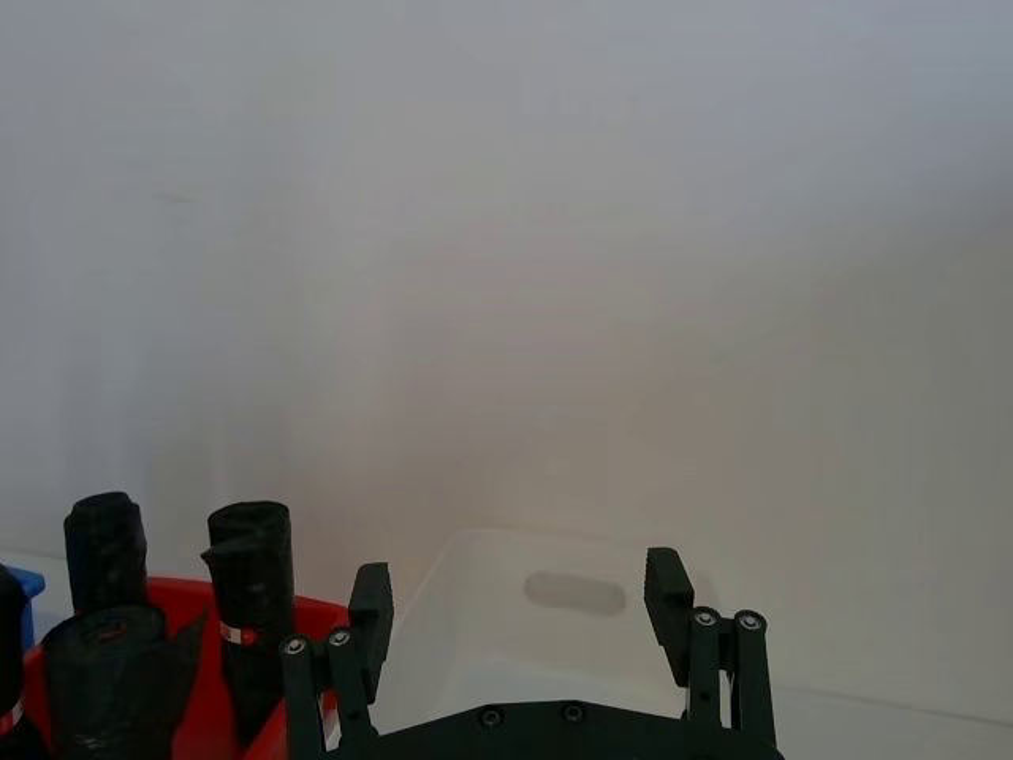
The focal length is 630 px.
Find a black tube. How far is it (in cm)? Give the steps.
Location: (247, 558)
Endpoints: (224, 624), (294, 620)
Span in the image = √((294 − 224)² + (624 − 620)²) = 70 px
Actual span ≈ 4.1 cm
Distance = focal length × actual span ÷ span in the image = 630 × 4.1 ÷ 70 = 36.9 cm
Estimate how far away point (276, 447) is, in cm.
54.1
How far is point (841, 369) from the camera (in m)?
0.447
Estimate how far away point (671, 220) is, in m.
0.443
